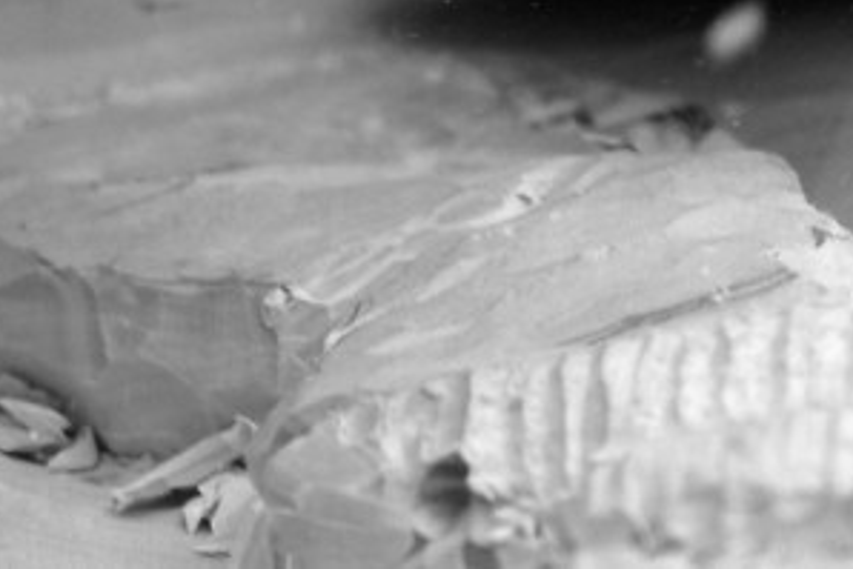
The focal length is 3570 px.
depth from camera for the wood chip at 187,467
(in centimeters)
Looks like 29.1 centimeters.
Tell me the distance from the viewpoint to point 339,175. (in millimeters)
Close to 323 millimeters.
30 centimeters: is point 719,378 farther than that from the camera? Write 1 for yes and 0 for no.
0
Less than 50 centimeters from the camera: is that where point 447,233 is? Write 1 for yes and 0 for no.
1
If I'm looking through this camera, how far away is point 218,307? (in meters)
I'd estimate 0.296 meters.
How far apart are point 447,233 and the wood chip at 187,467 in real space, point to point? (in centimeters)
Roughly 2.9 centimeters.
